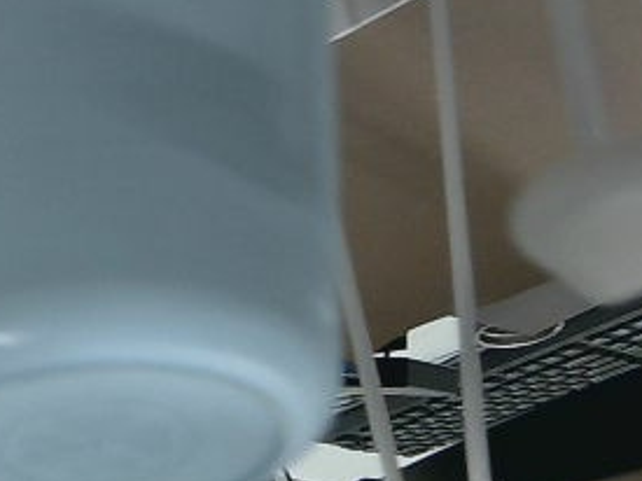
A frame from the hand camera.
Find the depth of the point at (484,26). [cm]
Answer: Roughly 33.0 centimeters.
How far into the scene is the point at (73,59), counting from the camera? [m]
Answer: Roughly 0.112 meters.
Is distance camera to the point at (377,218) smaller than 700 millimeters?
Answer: Yes.
